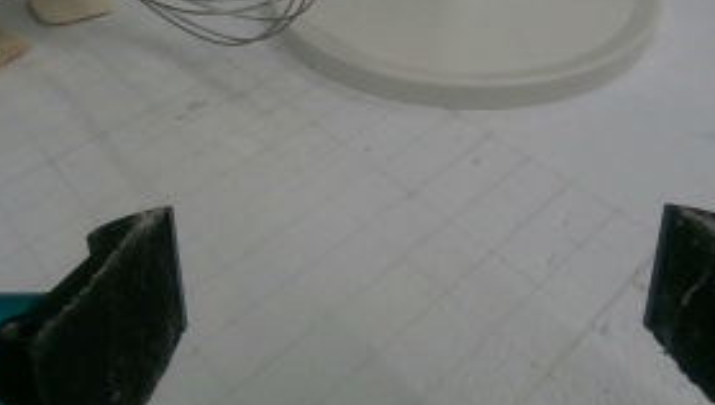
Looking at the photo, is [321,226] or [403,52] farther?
[403,52]

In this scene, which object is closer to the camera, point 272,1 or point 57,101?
point 57,101

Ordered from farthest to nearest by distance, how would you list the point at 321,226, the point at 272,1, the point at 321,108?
the point at 272,1 > the point at 321,108 > the point at 321,226

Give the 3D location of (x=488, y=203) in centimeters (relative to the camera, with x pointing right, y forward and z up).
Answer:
(4.8, 20.7, -0.1)

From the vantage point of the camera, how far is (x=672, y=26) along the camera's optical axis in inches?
11.27

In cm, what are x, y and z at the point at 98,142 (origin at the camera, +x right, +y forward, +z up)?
(-11.1, 23.9, 2.6)

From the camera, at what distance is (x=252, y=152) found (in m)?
0.231

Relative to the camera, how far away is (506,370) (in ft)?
0.535

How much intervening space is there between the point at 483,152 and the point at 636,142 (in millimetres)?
63

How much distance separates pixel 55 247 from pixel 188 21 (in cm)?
15.6

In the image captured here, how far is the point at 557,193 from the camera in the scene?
21.0 cm

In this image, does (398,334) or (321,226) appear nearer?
(398,334)

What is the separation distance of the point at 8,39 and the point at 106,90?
0.072 m

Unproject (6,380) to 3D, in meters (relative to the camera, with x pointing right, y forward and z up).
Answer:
(-0.037, 0.057, -0.019)

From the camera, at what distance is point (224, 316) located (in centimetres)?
17.8

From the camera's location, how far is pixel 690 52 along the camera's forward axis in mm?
271

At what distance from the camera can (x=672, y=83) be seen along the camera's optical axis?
25.4cm

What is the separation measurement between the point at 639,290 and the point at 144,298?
0.516ft

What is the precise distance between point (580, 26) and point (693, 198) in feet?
0.342

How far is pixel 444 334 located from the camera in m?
0.172

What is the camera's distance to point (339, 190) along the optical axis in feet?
0.704

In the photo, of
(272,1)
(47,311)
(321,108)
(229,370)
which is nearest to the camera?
(47,311)

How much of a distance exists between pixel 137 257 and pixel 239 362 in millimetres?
96
